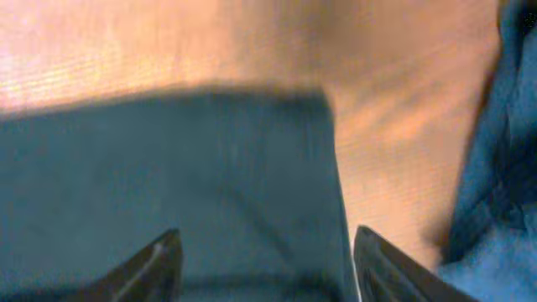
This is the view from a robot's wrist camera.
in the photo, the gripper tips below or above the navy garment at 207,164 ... below
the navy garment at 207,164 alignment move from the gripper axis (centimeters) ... left: 4.8 / down: 3.1
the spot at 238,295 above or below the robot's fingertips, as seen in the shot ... below
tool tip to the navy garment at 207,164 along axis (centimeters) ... 12.4
